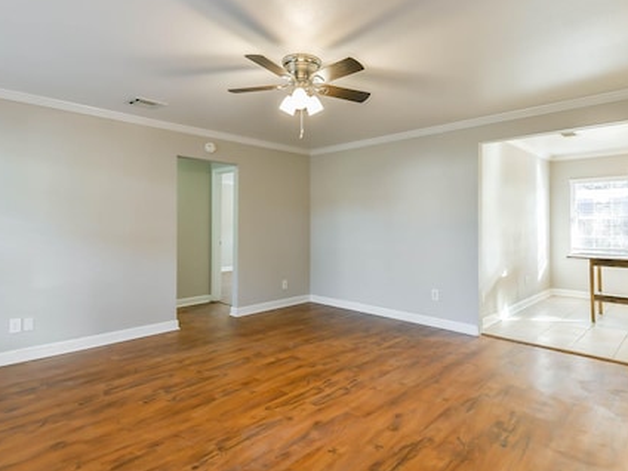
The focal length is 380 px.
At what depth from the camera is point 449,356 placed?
3.71m

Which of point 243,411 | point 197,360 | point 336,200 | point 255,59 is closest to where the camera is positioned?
point 255,59

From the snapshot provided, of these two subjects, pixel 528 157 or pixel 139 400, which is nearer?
pixel 139 400

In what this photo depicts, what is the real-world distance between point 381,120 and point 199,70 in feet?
7.35

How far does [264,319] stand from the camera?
513 centimetres

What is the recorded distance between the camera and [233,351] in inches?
152

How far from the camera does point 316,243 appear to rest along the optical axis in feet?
20.2

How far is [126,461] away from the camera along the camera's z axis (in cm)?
207

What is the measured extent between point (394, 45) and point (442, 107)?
1605mm

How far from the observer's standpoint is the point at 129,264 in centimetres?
424

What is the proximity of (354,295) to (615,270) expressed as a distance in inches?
178

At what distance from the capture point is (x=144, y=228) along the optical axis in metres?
4.35

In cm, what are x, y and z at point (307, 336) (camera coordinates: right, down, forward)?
(-8, 117, 434)

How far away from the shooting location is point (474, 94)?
11.3 ft

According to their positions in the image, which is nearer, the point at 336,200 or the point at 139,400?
the point at 139,400

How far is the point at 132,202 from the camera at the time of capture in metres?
4.25

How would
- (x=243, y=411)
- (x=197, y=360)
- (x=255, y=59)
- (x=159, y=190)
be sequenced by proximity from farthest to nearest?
(x=159, y=190)
(x=197, y=360)
(x=243, y=411)
(x=255, y=59)

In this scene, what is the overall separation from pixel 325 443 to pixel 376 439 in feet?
1.05

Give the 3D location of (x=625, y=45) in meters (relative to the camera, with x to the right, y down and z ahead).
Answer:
(2.09, -1.28, 2.51)

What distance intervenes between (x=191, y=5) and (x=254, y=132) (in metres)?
2.90

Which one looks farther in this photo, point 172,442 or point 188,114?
point 188,114

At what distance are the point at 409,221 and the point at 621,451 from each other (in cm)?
320

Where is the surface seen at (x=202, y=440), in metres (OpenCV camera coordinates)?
(-0.68, 1.24, 2.27)
